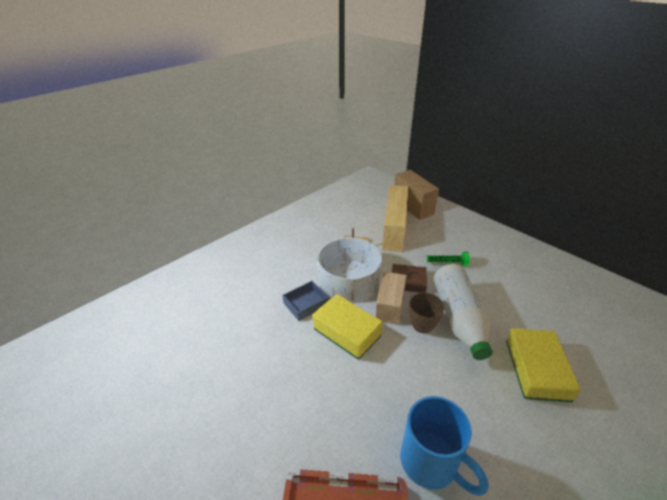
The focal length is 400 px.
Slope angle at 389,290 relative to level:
0 deg
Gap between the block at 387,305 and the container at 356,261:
0.3 inches
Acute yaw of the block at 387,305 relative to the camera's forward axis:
14 deg
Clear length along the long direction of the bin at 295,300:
2.4 inches
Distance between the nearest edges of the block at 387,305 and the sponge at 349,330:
0.7 inches
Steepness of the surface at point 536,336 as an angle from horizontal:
0 deg
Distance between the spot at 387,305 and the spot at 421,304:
2.6 inches
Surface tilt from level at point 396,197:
0 deg
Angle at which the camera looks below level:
39 deg
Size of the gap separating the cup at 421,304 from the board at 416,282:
2.2 inches
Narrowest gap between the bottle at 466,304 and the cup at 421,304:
0.4 inches
